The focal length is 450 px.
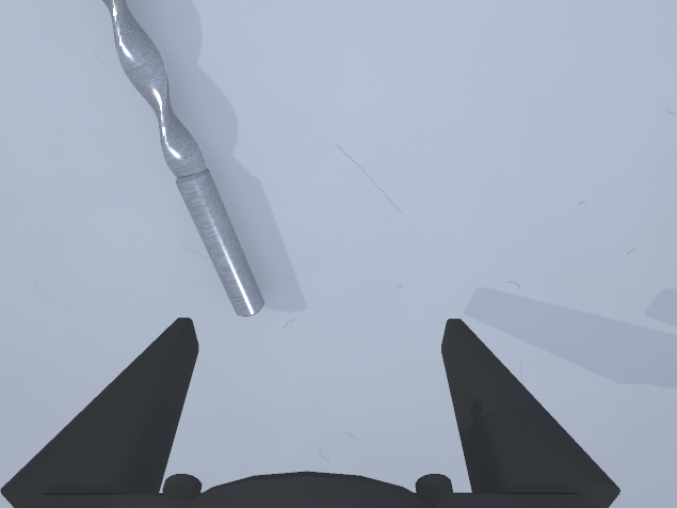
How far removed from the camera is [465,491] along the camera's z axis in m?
0.212

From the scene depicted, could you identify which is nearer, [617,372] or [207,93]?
[207,93]

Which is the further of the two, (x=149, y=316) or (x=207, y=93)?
(x=149, y=316)

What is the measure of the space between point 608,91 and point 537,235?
0.046 metres

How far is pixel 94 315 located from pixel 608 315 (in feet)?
0.615

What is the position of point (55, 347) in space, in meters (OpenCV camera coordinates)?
(-0.109, 0.036, 0.174)

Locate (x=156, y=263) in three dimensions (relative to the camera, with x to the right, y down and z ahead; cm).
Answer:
(-6.3, 0.3, 15.7)

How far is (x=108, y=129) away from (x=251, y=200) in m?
0.046

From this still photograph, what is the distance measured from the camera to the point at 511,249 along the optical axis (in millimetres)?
152

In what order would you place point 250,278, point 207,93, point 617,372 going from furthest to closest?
point 617,372, point 250,278, point 207,93

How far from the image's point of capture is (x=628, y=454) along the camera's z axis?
0.198 m

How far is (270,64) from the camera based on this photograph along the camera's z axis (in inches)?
4.98

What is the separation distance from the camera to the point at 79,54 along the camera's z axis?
0.413 feet

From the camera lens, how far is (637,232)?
149mm

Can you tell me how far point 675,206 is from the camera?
0.144 meters

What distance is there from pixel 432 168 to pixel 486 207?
2.3cm

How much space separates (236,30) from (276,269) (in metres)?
0.074

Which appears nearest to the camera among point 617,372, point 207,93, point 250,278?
point 207,93

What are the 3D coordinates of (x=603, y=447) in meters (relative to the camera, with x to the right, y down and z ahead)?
(0.115, 0.084, 0.197)

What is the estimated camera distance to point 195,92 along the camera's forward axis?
130 millimetres

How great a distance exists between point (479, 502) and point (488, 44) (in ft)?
0.363

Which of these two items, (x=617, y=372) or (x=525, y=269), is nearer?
(x=525, y=269)

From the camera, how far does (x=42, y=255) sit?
15.6 cm
